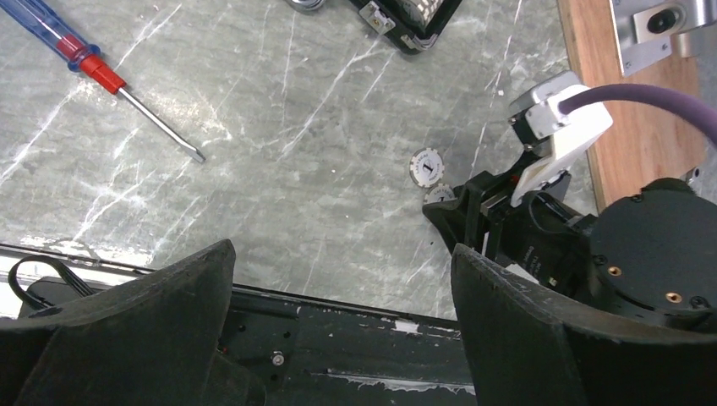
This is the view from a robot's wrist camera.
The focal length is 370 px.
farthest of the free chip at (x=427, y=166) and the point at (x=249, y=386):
the free chip at (x=427, y=166)
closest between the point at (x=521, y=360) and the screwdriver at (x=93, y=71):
the point at (x=521, y=360)
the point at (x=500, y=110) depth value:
39.8 centimeters
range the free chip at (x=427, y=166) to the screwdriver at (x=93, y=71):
28.2 centimeters
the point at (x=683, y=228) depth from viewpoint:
15.7 centimeters
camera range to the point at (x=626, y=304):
16.3 centimeters
